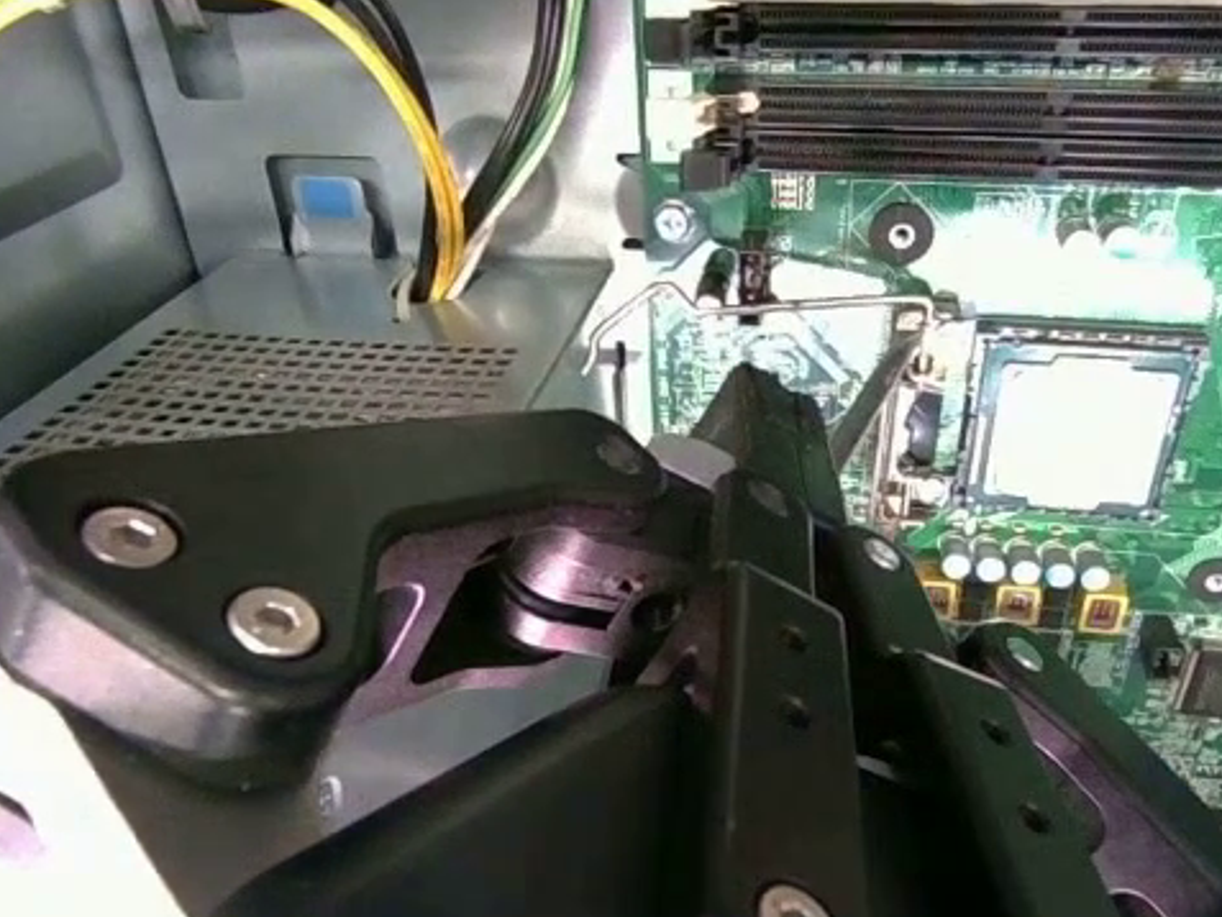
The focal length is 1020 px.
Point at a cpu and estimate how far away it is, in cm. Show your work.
Position in the image: (1077, 434)
Opposite edges: (975, 421), (1175, 434)
Size in the image = √((1175 - 975)² + (434 - 421)²) = 200 px
Real size ≈ 3.9 cm
Distance from the camera = focal length · real size / size in the image = 1020 · 3.9 / 200 = 19.9 cm
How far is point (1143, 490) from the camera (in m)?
0.207
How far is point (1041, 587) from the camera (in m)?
0.224
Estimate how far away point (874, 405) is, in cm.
20.5
